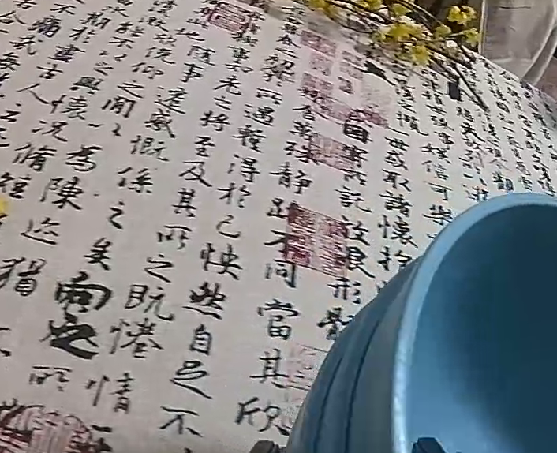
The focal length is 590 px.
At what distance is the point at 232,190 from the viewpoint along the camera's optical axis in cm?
35.2

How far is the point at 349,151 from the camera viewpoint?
433mm

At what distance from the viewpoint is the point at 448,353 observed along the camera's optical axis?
17.6cm

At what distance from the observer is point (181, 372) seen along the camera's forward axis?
0.254 m

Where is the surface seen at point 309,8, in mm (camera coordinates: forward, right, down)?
(609, 28, -237)

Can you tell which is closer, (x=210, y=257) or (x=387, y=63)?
(x=210, y=257)

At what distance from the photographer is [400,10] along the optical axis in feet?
1.938

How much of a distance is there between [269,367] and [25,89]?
236 millimetres

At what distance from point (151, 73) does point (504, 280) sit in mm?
316

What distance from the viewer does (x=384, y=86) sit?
54.0cm

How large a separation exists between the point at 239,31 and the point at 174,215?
251 millimetres

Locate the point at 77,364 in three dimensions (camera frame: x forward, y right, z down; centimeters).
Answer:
(23.9, -8.7, 5.6)

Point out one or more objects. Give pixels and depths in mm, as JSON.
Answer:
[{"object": "worktop", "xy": [40, 196], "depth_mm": 295}, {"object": "nested blue bowls", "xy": [553, 385], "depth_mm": 179}]

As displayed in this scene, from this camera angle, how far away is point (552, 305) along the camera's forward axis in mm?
171

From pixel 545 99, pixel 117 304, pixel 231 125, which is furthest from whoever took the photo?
pixel 545 99

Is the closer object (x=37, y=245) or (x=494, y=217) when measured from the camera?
(x=494, y=217)

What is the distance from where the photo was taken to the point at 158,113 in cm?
37.9

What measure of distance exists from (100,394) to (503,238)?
0.170 meters
